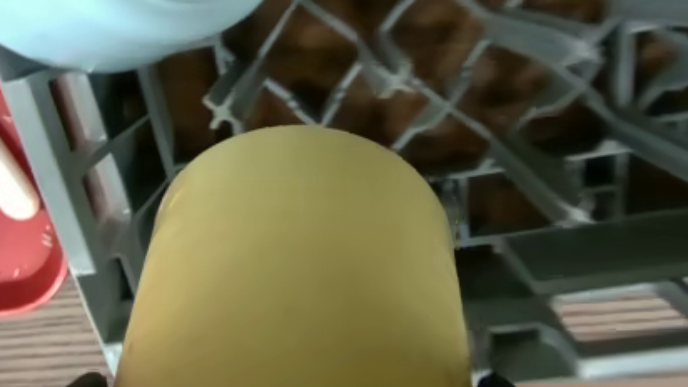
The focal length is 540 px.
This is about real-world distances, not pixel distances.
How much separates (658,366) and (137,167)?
0.674 ft

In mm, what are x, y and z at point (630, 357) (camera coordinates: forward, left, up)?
(195, -98, -57)

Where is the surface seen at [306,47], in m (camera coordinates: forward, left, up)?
(0.238, 0.017, 0.064)

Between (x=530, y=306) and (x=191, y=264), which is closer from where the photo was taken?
(x=191, y=264)

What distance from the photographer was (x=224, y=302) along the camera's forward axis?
86mm

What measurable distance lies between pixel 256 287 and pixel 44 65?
11.4cm

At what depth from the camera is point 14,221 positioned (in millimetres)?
267

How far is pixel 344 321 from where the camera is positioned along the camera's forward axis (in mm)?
85

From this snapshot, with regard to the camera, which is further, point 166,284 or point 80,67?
point 80,67

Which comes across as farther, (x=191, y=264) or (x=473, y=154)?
(x=473, y=154)

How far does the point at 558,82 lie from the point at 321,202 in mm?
181

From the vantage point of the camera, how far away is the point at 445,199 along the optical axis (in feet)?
0.854

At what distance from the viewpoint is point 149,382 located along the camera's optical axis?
0.260 ft

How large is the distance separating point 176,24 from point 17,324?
246mm

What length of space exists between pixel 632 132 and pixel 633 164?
21mm

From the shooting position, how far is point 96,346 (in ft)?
0.994

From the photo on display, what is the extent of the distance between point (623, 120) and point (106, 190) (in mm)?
216

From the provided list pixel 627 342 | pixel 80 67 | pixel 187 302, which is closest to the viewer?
pixel 187 302

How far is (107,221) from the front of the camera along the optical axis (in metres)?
0.189

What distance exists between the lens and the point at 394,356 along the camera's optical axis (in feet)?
0.279

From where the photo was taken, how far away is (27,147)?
154 mm

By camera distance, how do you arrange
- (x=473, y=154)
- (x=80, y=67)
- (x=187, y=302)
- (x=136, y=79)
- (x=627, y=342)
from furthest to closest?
(x=473, y=154), (x=136, y=79), (x=627, y=342), (x=80, y=67), (x=187, y=302)

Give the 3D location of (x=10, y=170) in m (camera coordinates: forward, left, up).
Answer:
(0.250, 0.163, 0.011)
